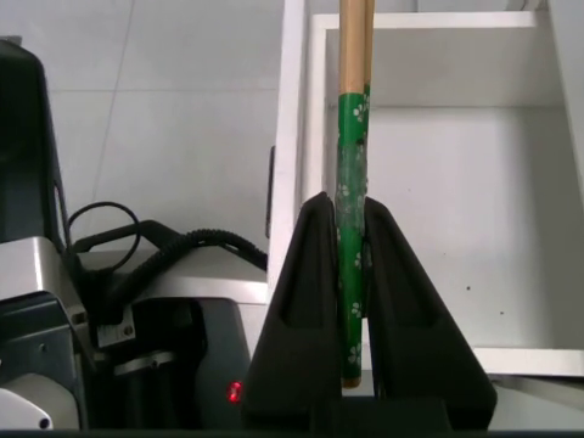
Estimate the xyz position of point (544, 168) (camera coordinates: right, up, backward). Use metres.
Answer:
(0.290, 0.058, -0.431)

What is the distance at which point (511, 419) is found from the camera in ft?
1.243

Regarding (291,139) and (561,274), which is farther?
(561,274)

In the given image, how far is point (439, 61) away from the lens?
40.6cm

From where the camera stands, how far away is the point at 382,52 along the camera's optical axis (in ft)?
1.310

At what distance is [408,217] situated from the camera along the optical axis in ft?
1.446

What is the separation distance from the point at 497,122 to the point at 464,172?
7.6 centimetres

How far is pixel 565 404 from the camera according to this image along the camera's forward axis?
0.293 metres

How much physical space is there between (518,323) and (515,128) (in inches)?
8.86

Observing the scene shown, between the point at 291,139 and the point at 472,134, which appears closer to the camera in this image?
the point at 291,139

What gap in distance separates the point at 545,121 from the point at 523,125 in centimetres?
2.6

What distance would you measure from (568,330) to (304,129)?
1.113 ft

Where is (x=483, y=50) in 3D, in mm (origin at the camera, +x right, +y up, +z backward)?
(196, 173, -389)

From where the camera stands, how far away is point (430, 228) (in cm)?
43.5

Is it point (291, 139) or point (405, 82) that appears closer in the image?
point (291, 139)

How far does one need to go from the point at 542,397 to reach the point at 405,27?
360 mm

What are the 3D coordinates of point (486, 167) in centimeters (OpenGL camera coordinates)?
(22.6, 6.0, -44.3)

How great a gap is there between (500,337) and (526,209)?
0.145 m

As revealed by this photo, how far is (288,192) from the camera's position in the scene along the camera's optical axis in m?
0.288

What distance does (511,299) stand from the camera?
1.322 feet

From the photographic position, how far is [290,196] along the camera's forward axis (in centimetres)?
28.7
